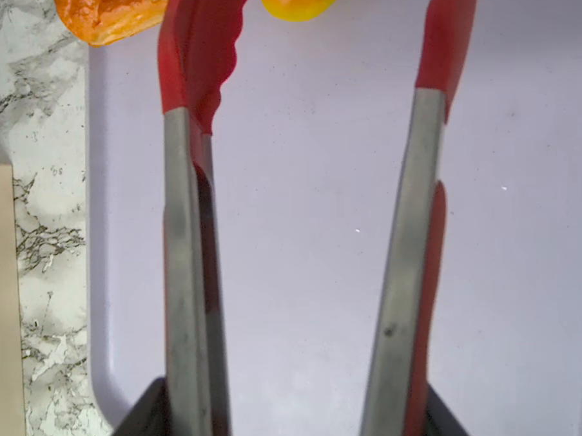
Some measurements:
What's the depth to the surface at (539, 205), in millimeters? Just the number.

186

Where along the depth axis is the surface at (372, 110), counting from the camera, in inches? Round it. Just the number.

8

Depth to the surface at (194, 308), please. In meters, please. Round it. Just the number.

0.09

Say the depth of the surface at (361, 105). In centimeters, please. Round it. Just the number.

20

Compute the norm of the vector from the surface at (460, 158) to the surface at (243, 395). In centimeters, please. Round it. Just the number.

17

